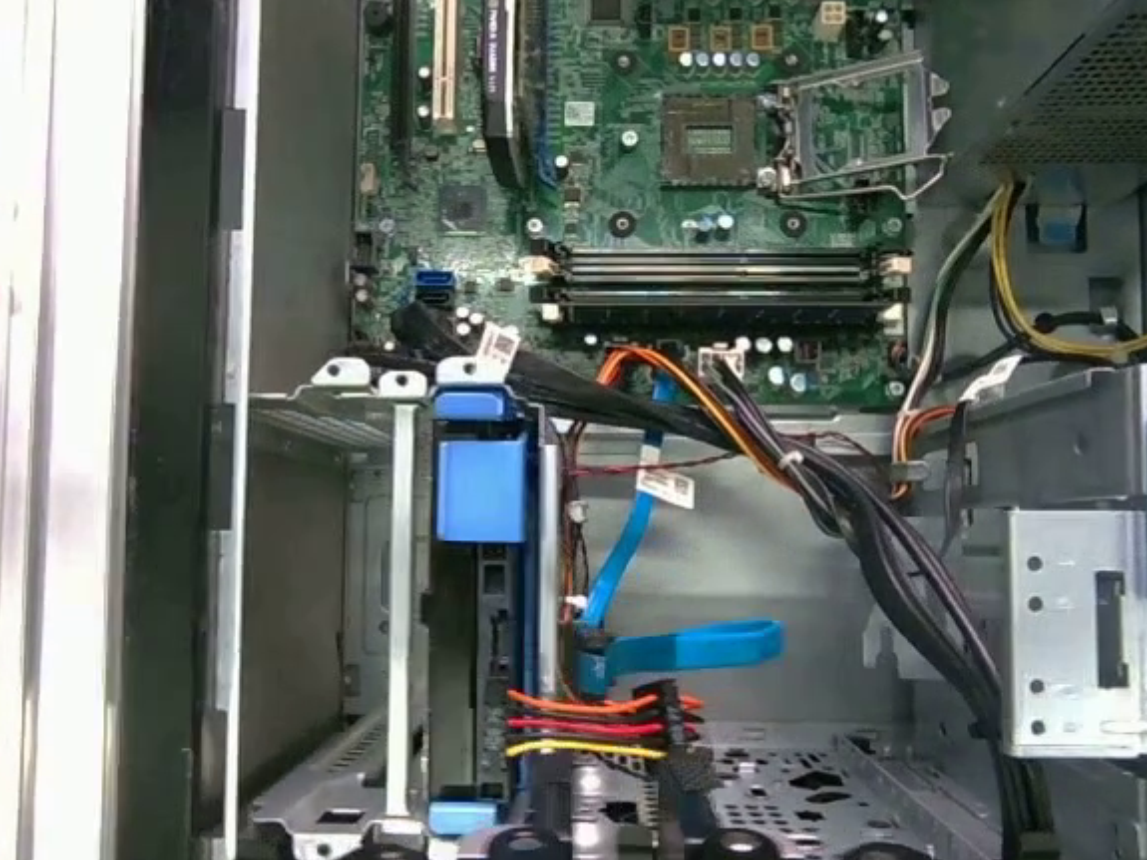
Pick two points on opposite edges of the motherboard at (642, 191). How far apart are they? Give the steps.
Physical size: about 24.7 cm
Edge pixels: (358, 179), (912, 204)
Apparent size = sqrt((912 - 358)^2 + (204 - 179)^2) = 555 px
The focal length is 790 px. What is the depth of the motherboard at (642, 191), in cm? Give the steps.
Depth = focal length * physical size / apparent size = 790 * 24.7 / 555 = 35.2 cm
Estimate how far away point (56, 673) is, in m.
0.37
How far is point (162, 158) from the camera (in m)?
0.20
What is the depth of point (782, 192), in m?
0.35
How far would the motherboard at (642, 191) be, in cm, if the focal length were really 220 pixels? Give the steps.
Depth = focal length * physical size / apparent size = 220 * 24.7 / 555 = 9.8 cm
